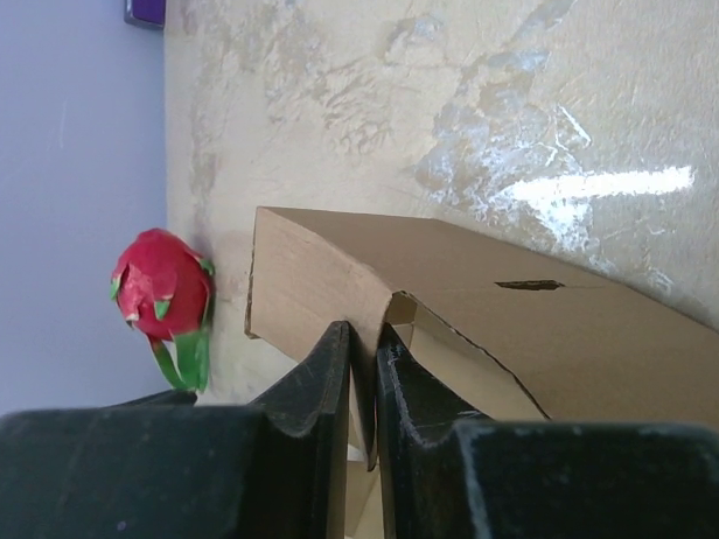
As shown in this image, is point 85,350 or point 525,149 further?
point 85,350

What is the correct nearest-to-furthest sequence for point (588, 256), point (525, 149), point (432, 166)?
point (588, 256) → point (525, 149) → point (432, 166)

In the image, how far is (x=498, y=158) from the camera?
216mm

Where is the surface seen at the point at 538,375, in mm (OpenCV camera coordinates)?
(39, 23, 98)

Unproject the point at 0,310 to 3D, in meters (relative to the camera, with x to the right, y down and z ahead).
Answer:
(-0.445, 0.051, 0.569)

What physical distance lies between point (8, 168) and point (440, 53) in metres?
0.571

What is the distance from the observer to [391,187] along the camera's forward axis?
0.906ft

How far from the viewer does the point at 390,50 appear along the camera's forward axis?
27.3 cm

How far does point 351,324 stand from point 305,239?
0.042 m

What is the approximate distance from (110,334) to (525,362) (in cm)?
66.6

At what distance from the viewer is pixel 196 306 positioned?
1.596 feet

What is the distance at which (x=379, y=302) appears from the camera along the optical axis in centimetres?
12.5

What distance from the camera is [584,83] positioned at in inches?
7.22

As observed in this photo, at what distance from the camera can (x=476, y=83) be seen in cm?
22.5

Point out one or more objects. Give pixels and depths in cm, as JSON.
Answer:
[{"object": "raised cardboard wall", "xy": [323, 280], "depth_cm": 15.5}]

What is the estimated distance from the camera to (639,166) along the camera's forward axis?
168 mm

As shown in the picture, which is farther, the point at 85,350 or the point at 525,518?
the point at 85,350

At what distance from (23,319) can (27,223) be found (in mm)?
121
